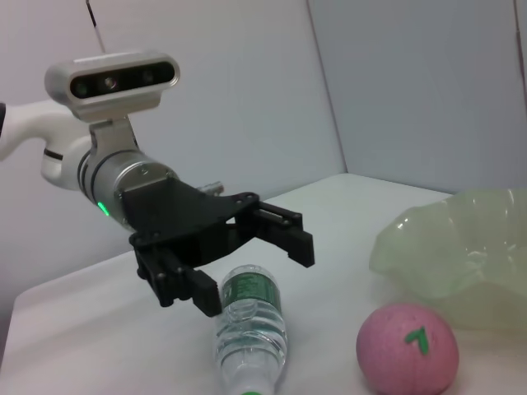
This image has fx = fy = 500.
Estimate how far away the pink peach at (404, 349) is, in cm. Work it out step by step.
Real size ≈ 6.6 cm
Edges: (356, 349), (457, 349)
Size in pixels = 457 − 356 = 101 px
Distance from the camera = focal length × real size / size in pixels = 500 × 6.6 / 101 = 32.7 cm
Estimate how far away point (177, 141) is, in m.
0.850
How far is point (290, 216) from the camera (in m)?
0.315
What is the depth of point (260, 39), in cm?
85.1
